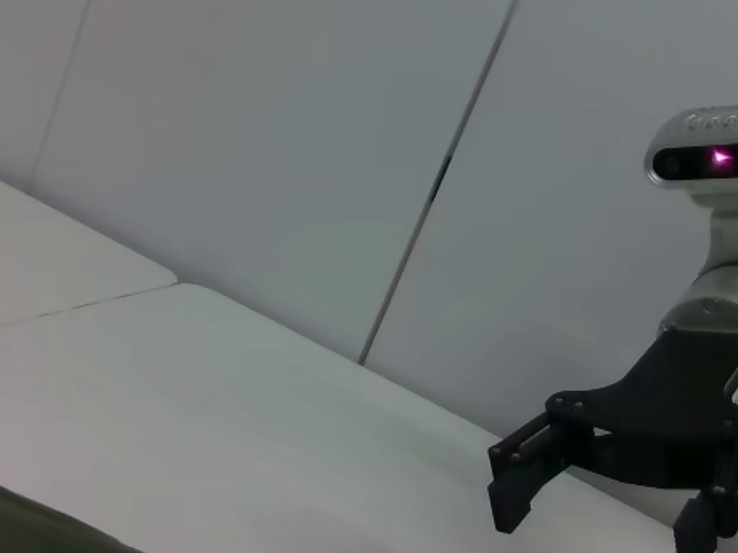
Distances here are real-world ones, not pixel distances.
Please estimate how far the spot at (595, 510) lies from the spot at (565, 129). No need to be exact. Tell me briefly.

Somewhere around 314 mm.

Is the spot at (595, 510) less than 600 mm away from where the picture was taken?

no

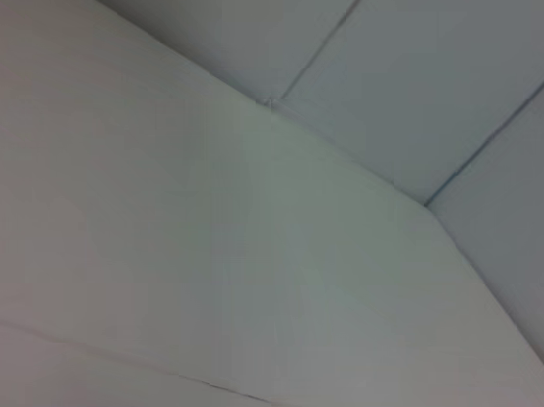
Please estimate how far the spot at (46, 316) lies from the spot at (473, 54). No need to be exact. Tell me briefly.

Somewhere around 829 mm.

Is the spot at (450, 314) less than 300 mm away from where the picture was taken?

no

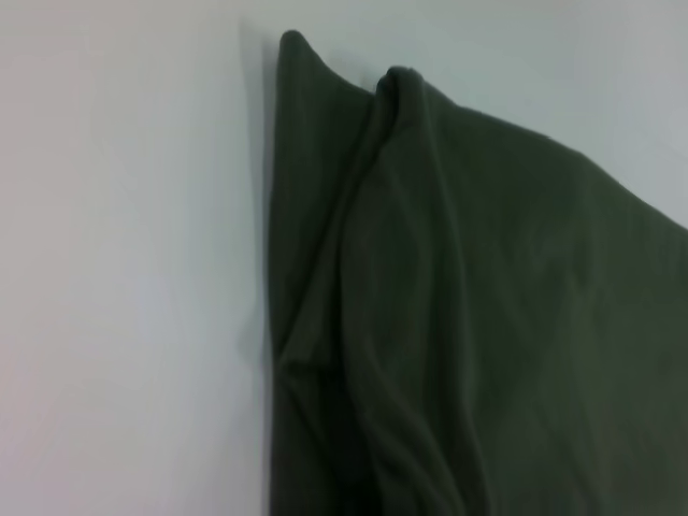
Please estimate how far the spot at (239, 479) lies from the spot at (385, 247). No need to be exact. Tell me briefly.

Somewhere around 91 mm.

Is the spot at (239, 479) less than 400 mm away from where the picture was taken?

yes

